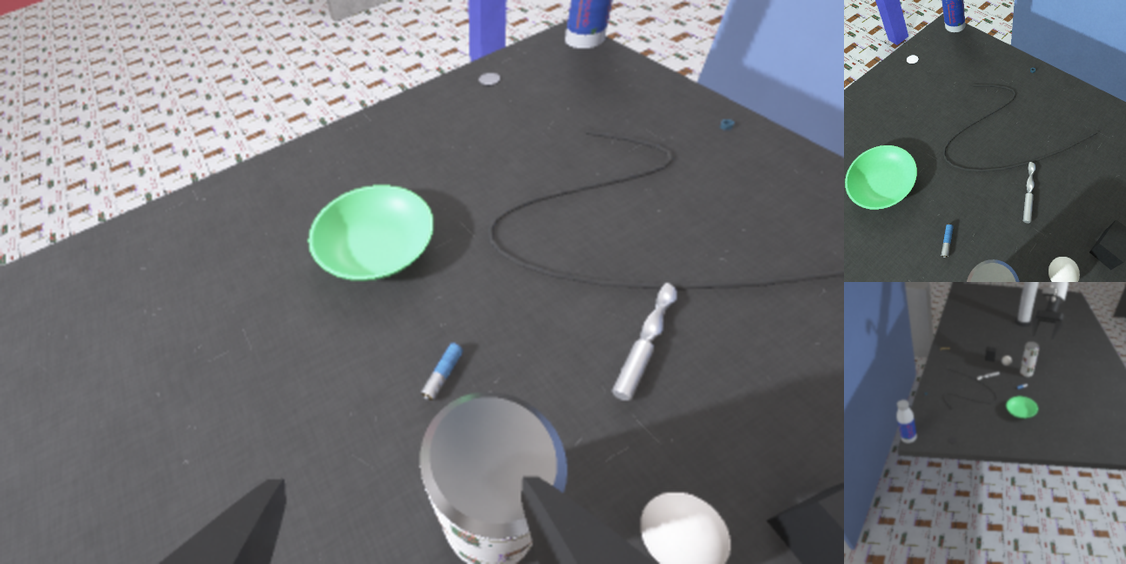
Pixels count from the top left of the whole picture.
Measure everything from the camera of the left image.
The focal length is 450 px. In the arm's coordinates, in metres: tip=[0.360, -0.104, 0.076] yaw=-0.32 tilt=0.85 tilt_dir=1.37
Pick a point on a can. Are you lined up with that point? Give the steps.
Can: pixel (489, 475)
Where the gripper would land if it went straight down: (443, 554)
Error right in the image ≈ 0.026 m
Error up in the image ≈ 0.011 m
Image right, in the arm's axes = (cos(yaw), sin(yaw)) = (cos(-0.32), sin(-0.32)) = (0.949, -0.315)
Image up, in the arm's axes = (-sin(yaw), cos(yaw)) = (0.315, 0.949)
Move = error right * image right + error up * image up = 0.026 * (0.949, -0.315) + 0.011 * (0.315, 0.949) = (0.028, 0.002) m
Goal = tip + move = (0.360, -0.104) + (0.028, 0.002) = (0.388, -0.102) m
Distance to move = sqrt(0.028^2 + 0.002^2) = 0.028 m
Lined up (within 0.02 m)? 0.028 >= 0.02, so no
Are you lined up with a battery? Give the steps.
Battery: pixel (441, 372)
Where the gripper would land if it went straight down: (443, 554)
Error right in the image ≈ 0.006 m
Error up in the image ≈ 0.113 m
Image right, in the arm's axes = (cos(yaw), sin(yaw)) = (cos(-0.32), sin(-0.32)) = (0.949, -0.315)
Image up, in the arm's axes = (-sin(yaw), cos(yaw)) = (0.315, 0.949)
Move = error right * image right + error up * image up = 0.006 * (0.949, -0.315) + 0.113 * (0.315, 0.949) = (0.041, 0.105) m
Goal = tip + move = (0.360, -0.104) + (0.041, 0.105) = (0.401, 0.001) m
Distance to move = sqrt(0.041^2 + 0.105^2) = 0.113 m
Lined up (within 0.02 m)? 0.113 >= 0.02, so no
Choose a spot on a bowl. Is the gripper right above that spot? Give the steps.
Bowl: pixel (371, 233)
Where the gripper would land if it went straight down: (443, 554)
Error right in the image ≈ -0.050 m
Error up in the image ≈ 0.261 m
Image right, in the arm's axes = (cos(yaw), sin(yaw)) = (cos(-0.32), sin(-0.32)) = (0.949, -0.315)
Image up, in the arm's axes = (-sin(yaw), cos(yaw)) = (0.315, 0.949)
Move = error right * image right + error up * image up = -0.050 * (0.949, -0.315) + 0.261 * (0.315, 0.949) = (0.035, 0.263) m
Goal = tip + move = (0.360, -0.104) + (0.035, 0.263) = (0.395, 0.159) m
Distance to move = sqrt(0.035^2 + 0.263^2) = 0.265 m
Lined up (within 0.02 m)? 0.265 >= 0.02, so no
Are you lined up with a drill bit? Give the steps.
Drill bit: pixel (645, 345)
Where the gripper would land if it went straight down: (443, 554)
Error right in the image ≈ 0.144 m
Error up in the image ≈ 0.121 m
Image right, in the arm's axes = (cos(yaw), sin(yaw)) = (cos(-0.32), sin(-0.32)) = (0.949, -0.315)
Image up, in the arm's axes = (-sin(yaw), cos(yaw)) = (0.315, 0.949)
Move = error right * image right + error up * image up = 0.144 * (0.949, -0.315) + 0.121 * (0.315, 0.949) = (0.175, 0.069) m
Goal = tip + move = (0.360, -0.104) + (0.175, 0.069) = (0.535, -0.035) m
Distance to move = sqrt(0.175^2 + 0.069^2) = 0.188 m
Lined up (within 0.02 m)? 0.188 >= 0.02, so no
